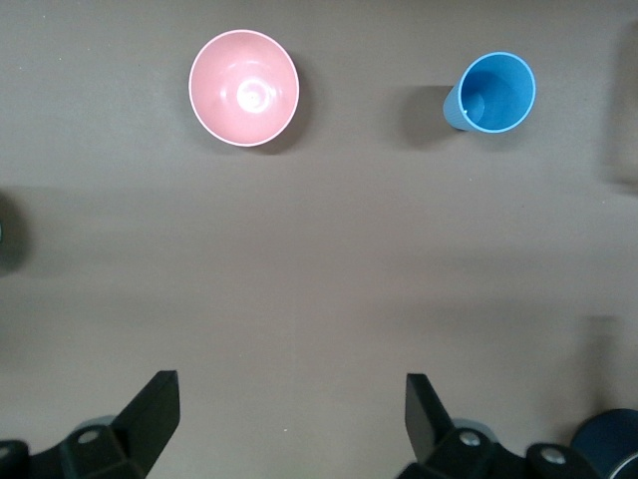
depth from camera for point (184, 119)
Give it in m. Its depth is about 0.529 meters.
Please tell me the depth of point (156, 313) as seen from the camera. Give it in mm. Depth: 580 millimeters.
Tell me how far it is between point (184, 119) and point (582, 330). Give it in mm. They're about 647 millimeters apart.
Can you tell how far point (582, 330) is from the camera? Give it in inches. Roughly 22.1 inches.
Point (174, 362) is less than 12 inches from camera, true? no
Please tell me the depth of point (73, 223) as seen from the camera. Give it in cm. About 56.0 centimeters.
